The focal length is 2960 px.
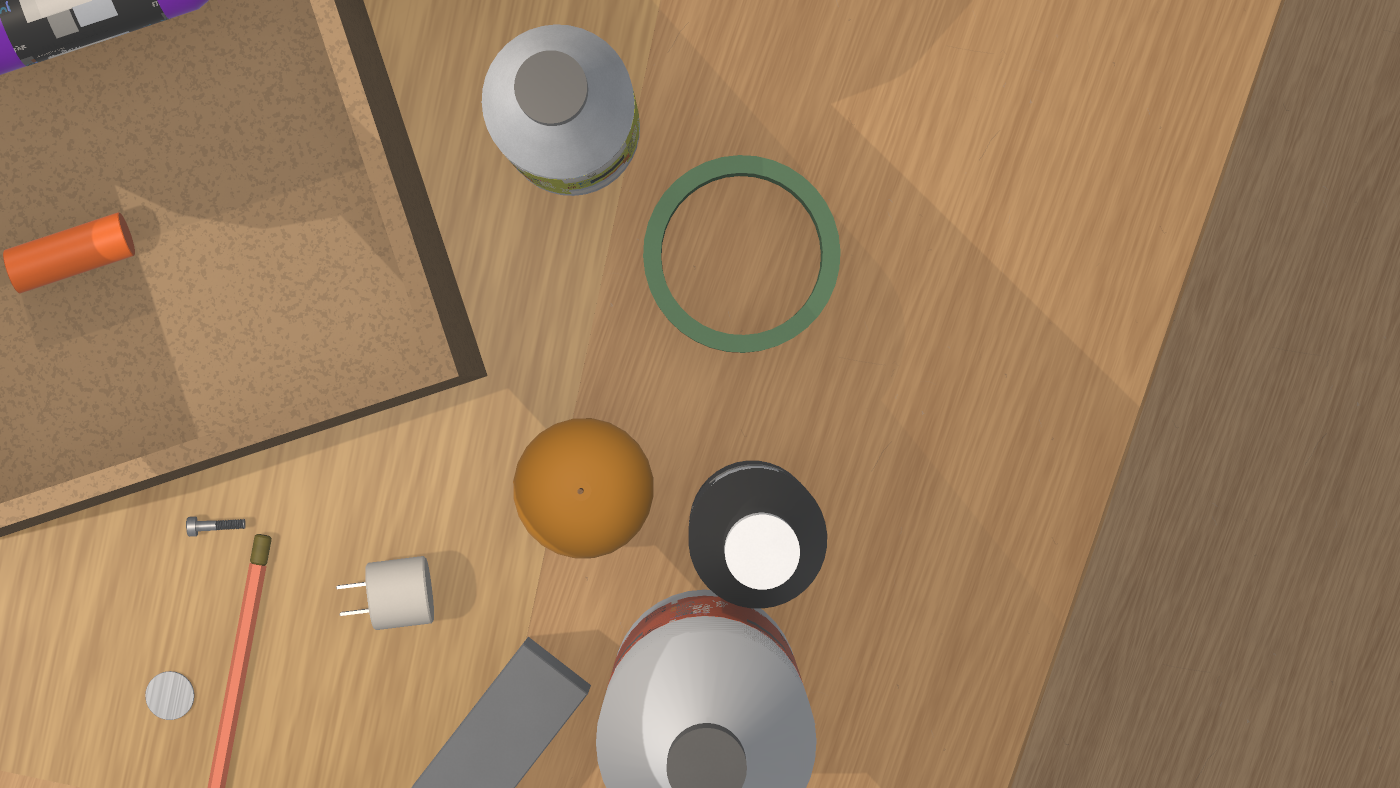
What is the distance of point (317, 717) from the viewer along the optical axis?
1.415 m

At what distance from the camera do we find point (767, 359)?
4.639 feet

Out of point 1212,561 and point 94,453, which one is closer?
point 94,453

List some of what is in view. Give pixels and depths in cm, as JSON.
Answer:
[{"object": "bottle", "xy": [562, 109], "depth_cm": 121.5}, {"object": "cylinder", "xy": [68, 252], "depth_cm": 138.8}]

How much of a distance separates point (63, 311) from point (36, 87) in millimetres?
107

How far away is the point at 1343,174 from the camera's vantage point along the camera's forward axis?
217.9 cm

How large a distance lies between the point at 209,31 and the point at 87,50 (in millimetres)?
59

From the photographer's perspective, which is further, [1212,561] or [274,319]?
[1212,561]

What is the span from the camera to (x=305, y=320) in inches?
55.52

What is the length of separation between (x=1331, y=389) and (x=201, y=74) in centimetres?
105.3

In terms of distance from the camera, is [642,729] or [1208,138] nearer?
[642,729]

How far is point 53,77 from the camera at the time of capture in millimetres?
1410

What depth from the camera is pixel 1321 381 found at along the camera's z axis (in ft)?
7.153

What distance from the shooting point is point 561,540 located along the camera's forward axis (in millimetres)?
1363

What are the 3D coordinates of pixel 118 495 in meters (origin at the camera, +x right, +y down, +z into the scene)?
(-0.267, 0.047, 1.362)

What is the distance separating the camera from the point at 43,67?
1.410 metres

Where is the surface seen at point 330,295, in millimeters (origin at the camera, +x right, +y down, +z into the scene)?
(-176, -47, 1410)

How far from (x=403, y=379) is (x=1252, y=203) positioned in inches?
42.69
